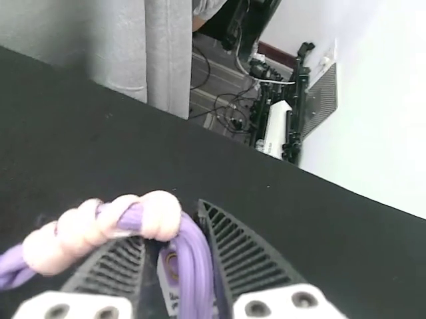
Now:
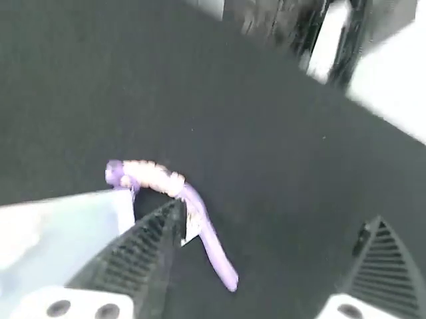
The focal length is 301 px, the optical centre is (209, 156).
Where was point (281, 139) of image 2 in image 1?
[221, 178]
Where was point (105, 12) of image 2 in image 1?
[97, 113]
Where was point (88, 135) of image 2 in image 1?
[90, 188]
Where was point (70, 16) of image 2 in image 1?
[75, 117]
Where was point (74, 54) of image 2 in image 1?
[78, 139]
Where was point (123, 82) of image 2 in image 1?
[112, 153]
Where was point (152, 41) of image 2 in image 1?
[129, 126]
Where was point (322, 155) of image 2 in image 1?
[250, 186]
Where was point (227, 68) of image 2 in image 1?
[179, 138]
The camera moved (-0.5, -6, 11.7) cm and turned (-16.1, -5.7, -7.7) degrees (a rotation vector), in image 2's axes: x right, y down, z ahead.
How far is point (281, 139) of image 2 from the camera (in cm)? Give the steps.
In image 1: (221, 178)
Lens distortion: small
With the camera's turn undone = (221, 178) rotated by (16.1, 5.7, 7.7) degrees = (254, 96)
Shift in y = 96 - 139 = -43 px
Pixels from centre = 96 - 156 = -60 px
Depth = (focal length · move down - pixels from centre · move ahead) / shift = (301 · (-6) - (-60) · 11.7) / (-43) = (-1806 - (-702)) / (-43) = -1104 / (-43) = 25.7 cm
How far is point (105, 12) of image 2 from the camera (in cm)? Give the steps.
In image 1: (97, 113)
Lens distortion: small
With the camera's turn undone = (97, 113) rotated by (16.1, 5.7, 7.7) degrees = (135, 10)
Shift in x = 135 - 105 = 30 px
Pixels from centre = 135 - 209 = -74 px
Depth = (focal length · move right - pixels from centre · move ahead) / shift = (301 · (-0.5) - (-74) · 11.7) / 30 = (-150.5 - (-865.8)) / 30 = 715.3 / 30 = 23.8 cm
